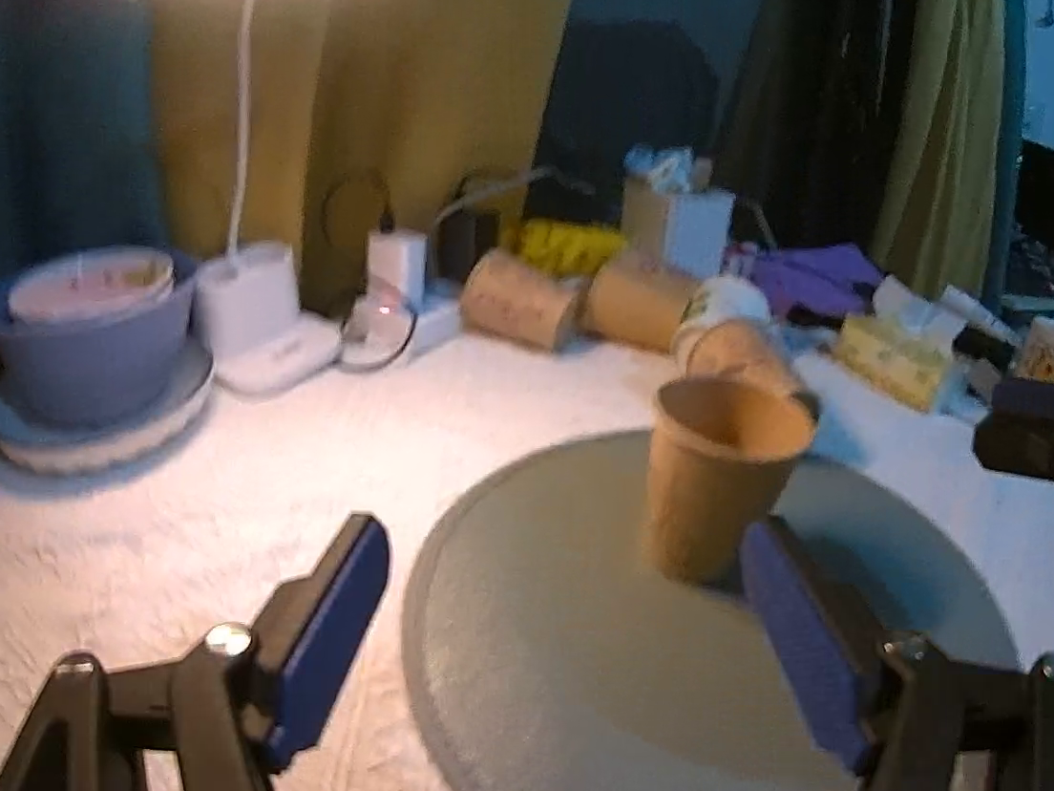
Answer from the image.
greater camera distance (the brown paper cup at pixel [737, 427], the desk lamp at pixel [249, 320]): The desk lamp.
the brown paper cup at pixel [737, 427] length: 9.5 centimetres.
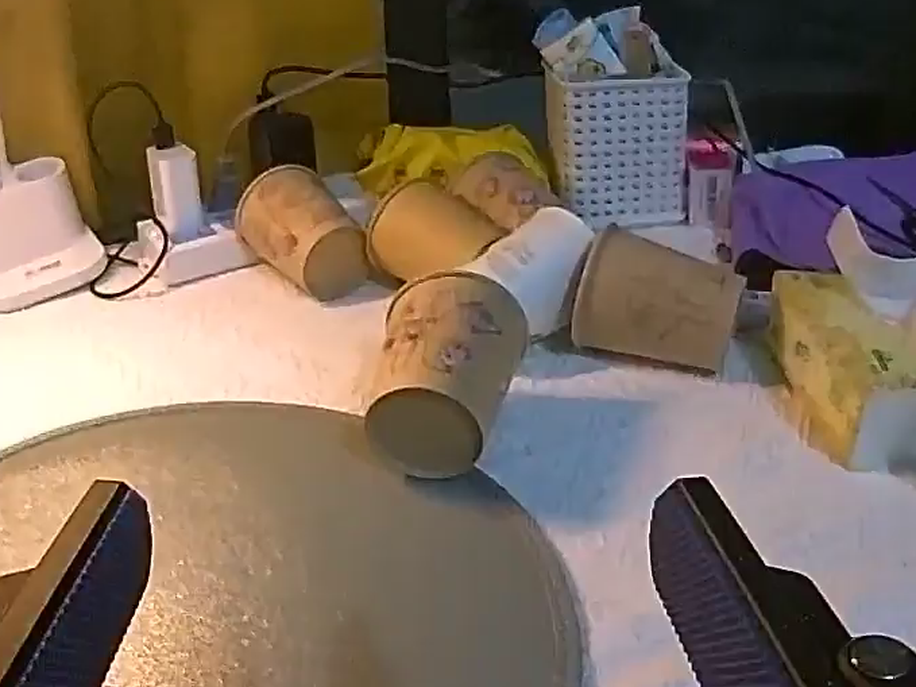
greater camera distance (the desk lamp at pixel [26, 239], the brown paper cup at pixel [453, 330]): The desk lamp.
